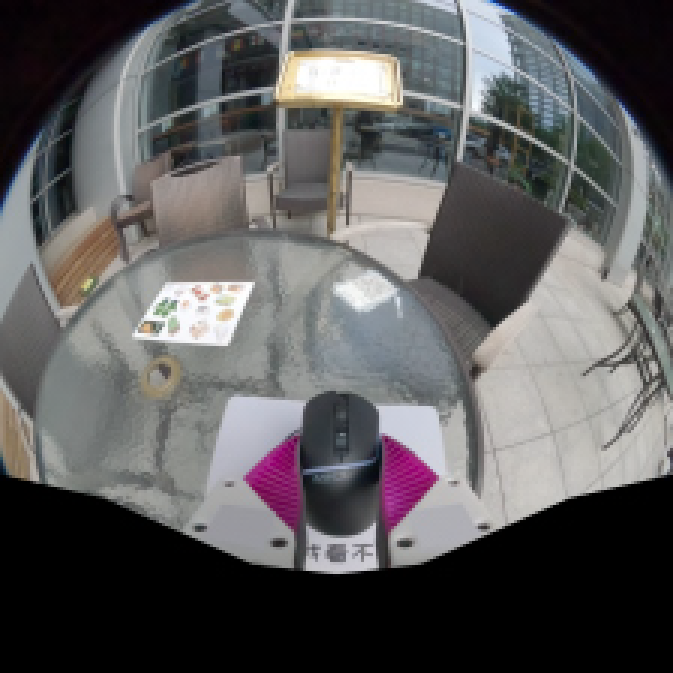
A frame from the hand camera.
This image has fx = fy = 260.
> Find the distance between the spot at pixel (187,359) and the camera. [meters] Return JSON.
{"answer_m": 0.352}
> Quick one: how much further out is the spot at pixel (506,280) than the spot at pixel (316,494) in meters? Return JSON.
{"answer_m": 0.672}
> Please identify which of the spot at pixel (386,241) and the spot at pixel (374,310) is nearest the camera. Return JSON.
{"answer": "spot at pixel (374,310)"}
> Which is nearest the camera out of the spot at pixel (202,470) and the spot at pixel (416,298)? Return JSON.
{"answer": "spot at pixel (202,470)"}
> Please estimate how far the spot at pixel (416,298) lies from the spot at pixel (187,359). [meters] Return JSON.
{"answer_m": 0.398}
